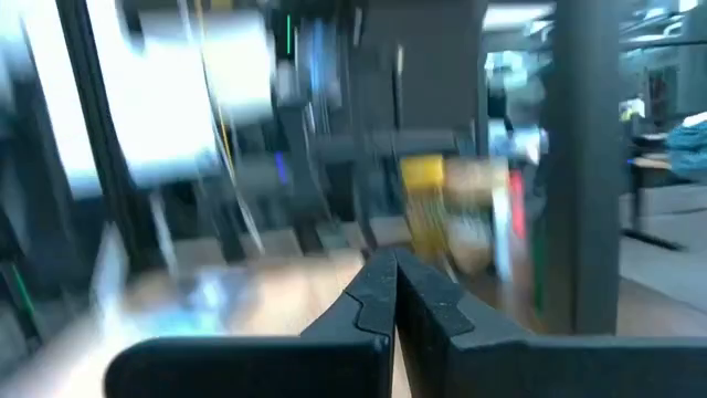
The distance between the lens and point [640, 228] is 295.2 centimeters.
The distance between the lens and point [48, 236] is 209.9 centimeters.
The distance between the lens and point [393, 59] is 162.6 centimeters.
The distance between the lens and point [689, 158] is 142.1 centimeters.
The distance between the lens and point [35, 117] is 205.3 centimeters.
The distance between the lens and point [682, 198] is 355.7 centimeters.
